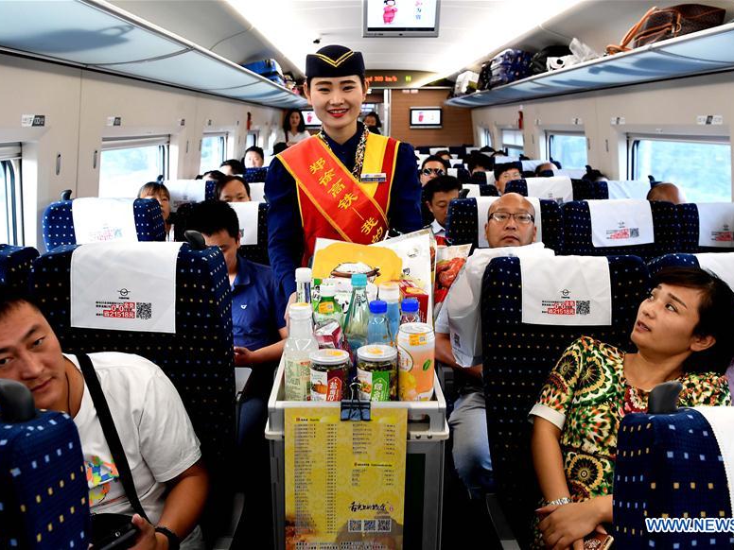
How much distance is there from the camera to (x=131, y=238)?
407 cm

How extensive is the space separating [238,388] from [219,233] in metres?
1.23

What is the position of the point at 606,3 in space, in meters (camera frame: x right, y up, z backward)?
(2.42, 2.74, -6.21)

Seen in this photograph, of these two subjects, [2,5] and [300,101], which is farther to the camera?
[300,101]

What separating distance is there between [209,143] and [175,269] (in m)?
10.2

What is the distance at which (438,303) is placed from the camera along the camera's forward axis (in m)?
2.53

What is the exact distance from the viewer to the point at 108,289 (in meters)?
2.01

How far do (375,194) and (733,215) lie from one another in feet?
10.6

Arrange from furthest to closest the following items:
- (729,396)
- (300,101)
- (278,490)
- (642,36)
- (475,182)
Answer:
(300,101) → (475,182) → (642,36) → (729,396) → (278,490)

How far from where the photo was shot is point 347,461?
59.2 inches

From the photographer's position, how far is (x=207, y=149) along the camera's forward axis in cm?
1140

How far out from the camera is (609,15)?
6560 millimetres

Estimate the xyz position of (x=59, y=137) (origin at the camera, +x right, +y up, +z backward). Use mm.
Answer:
(-2407, 1076, -4830)

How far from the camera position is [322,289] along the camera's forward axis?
5.56ft

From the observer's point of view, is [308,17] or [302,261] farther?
[308,17]

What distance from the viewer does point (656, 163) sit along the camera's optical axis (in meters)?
7.85

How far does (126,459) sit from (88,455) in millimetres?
102

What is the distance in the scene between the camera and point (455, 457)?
255cm

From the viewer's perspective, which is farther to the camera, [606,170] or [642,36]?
[606,170]

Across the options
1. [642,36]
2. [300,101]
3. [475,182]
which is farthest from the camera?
[300,101]

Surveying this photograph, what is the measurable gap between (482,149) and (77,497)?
42.7ft

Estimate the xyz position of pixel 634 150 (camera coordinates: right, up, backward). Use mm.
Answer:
(3523, 1639, -8111)

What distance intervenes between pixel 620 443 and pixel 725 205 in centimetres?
416
